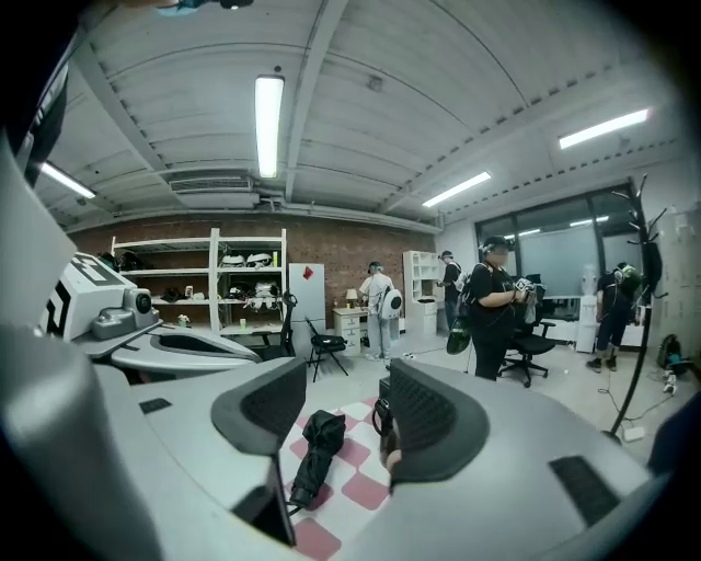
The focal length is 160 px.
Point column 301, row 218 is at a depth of 3.07 m.
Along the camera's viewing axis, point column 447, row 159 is 1.83 m out.
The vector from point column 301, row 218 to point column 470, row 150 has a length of 2.94 m.
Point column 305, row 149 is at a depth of 1.81 m.
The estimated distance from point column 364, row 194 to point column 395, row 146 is 1.32 m.
